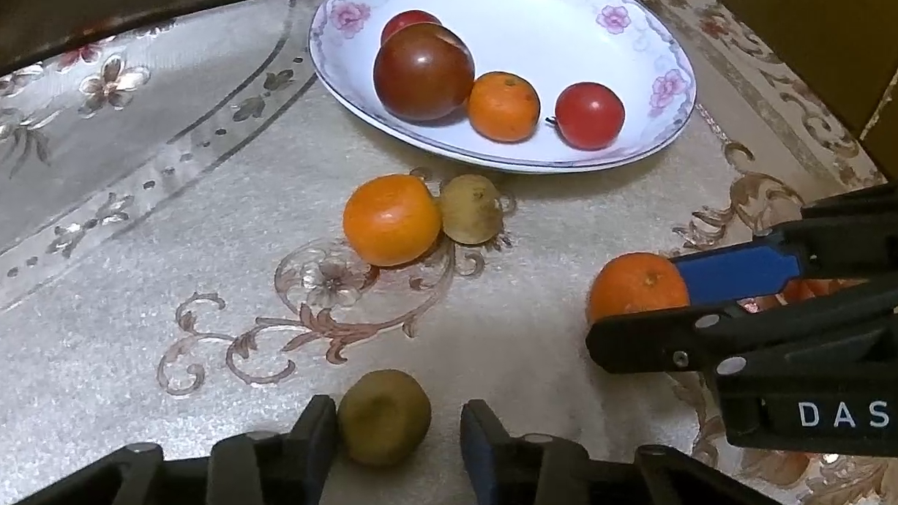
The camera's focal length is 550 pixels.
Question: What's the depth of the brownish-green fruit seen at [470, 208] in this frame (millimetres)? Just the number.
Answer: 187

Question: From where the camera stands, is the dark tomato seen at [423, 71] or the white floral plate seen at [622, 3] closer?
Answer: dark tomato

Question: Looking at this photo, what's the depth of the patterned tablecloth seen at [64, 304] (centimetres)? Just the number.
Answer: 18.1

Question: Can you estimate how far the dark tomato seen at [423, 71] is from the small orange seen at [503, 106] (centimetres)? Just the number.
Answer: 3.5

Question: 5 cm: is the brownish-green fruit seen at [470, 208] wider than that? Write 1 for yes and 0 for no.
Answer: 0

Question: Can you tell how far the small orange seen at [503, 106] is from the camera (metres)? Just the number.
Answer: 0.207

